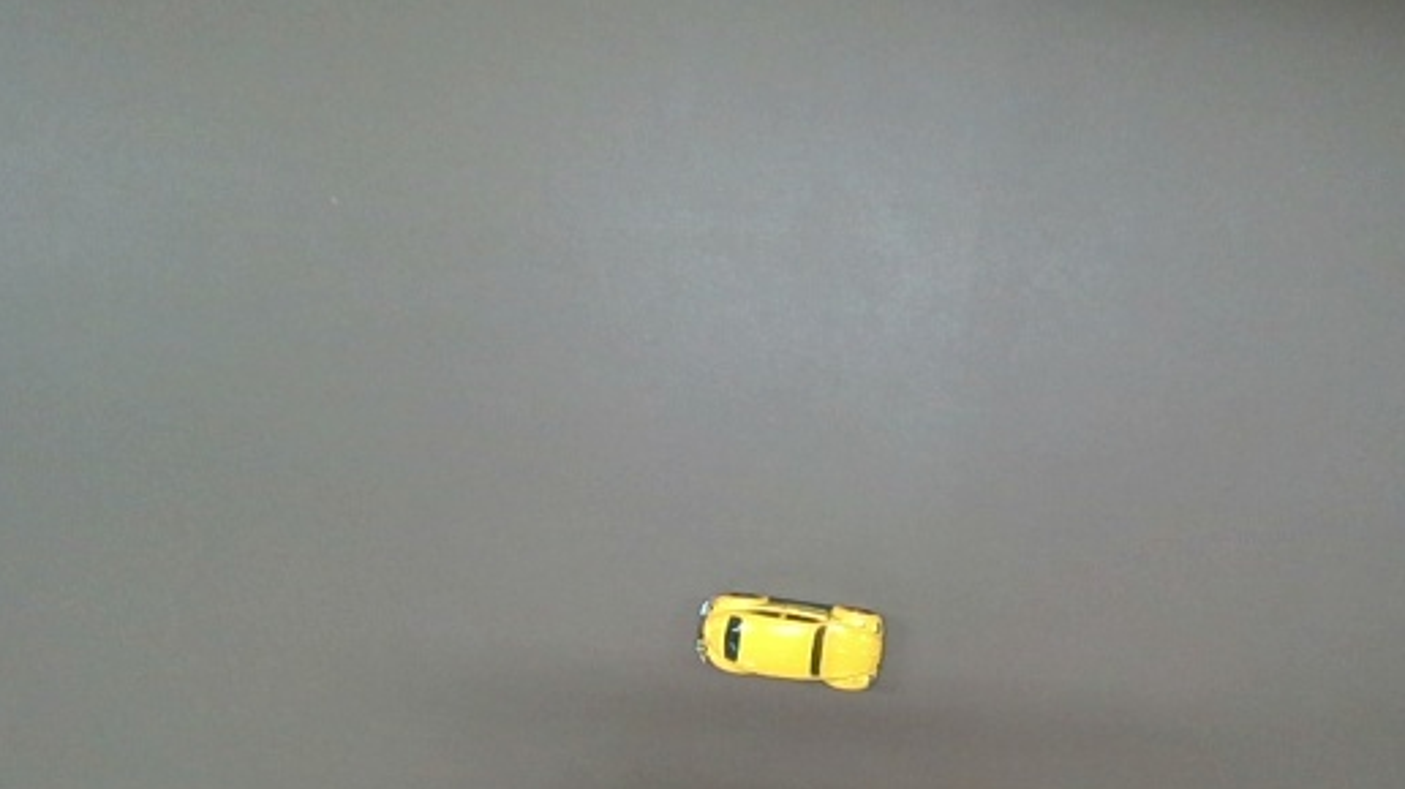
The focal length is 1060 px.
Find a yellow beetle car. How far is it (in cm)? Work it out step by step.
Pixel: (750, 632)
Opposite edges: (701, 629), (881, 653)
Size in pixels = √((881 - 701)² + (653 - 629)²) = 182 px
Actual size ≈ 10.7 cm
Depth = focal length · actual size / size in pixels = 1060 · 10.7 / 182 = 62.3 cm
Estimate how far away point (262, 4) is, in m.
0.610
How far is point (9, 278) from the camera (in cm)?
62.3
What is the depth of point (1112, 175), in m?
0.619
